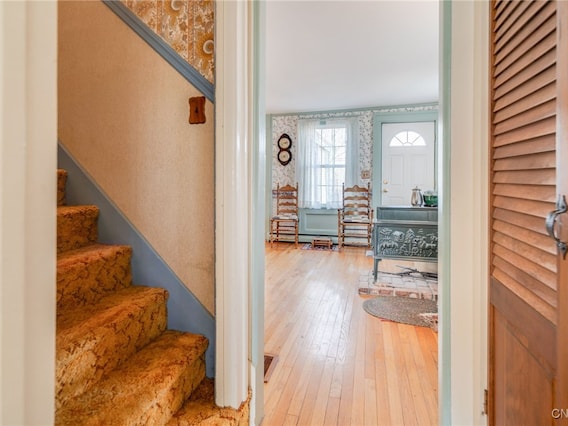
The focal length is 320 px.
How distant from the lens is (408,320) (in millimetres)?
2530

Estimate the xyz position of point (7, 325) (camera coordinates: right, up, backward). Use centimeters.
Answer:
(-30, -12, -33)

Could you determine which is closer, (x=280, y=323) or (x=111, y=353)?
(x=111, y=353)

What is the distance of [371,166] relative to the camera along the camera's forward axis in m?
5.98

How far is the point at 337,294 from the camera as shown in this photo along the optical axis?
3.19m

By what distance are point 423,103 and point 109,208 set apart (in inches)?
222

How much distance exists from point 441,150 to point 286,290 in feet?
7.93

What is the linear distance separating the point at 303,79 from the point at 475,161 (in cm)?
372

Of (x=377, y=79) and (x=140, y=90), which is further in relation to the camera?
(x=377, y=79)

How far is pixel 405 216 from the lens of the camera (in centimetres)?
355

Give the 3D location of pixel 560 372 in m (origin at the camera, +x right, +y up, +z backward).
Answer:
(0.57, -0.33, -0.68)

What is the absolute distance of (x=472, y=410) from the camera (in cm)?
111

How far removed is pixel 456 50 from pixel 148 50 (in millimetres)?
1167

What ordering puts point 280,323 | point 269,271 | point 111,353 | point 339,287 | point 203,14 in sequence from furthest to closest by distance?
point 269,271 > point 339,287 > point 280,323 > point 203,14 > point 111,353

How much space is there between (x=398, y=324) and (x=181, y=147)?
2096 mm

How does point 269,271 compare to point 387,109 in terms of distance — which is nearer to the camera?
point 269,271

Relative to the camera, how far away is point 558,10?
0.66 meters

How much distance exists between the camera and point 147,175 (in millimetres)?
1307

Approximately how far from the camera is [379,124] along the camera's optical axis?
588cm

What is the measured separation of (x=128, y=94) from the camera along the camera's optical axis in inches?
52.1

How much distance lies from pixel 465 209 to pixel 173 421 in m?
1.21

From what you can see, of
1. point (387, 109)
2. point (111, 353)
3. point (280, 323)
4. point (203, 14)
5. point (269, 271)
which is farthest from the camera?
point (387, 109)

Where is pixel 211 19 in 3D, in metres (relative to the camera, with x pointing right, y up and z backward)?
(-0.28, 0.74, -1.19)
